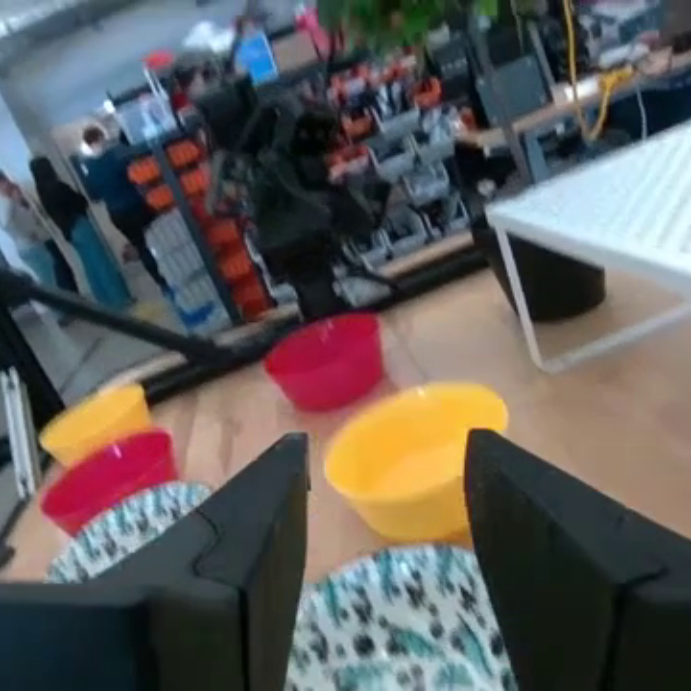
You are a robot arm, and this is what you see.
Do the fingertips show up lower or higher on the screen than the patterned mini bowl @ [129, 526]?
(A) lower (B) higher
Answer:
B
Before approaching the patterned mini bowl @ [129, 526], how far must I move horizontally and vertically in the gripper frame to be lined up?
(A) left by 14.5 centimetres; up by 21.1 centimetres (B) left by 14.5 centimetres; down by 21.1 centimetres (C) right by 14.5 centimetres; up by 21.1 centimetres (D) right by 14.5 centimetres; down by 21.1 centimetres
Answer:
B
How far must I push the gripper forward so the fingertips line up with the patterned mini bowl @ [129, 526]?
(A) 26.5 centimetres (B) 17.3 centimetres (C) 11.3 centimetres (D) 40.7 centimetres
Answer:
A
